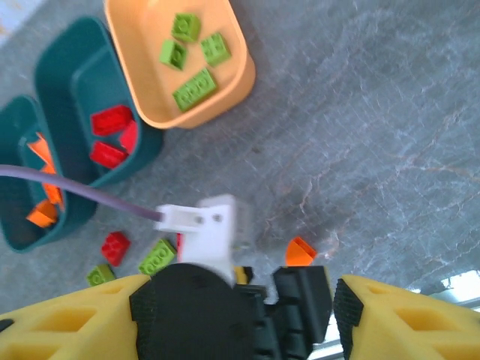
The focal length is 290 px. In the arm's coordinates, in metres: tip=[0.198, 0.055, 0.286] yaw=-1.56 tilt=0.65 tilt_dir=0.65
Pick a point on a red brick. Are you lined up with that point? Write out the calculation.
Red brick: at (113, 246)
Spot straight below the gripper: (340, 218)
Gap right in the picture ≈ -0.331 m
Gap up in the picture ≈ -0.051 m
Picture right, in the arm's axes = (cos(yaw), sin(yaw)) = (cos(-1.56), sin(-1.56)) = (0.011, -1.000)
Picture up, in the arm's axes = (-sin(yaw), cos(yaw)) = (1.000, 0.011)
Move = gap right × picture right + gap up × picture up = -0.331 × (0.011, -1.000) + (-0.051) × (1.000, 0.011) = (-0.055, 0.330) m
Target = tip + move = (0.198, 0.055) + (-0.055, 0.330) = (0.143, 0.385) m
Distance to move = √((-0.055)² + 0.330²) = 0.335 m
Lined up (within 0.02 m)? 0.335 ≥ 0.02, so no
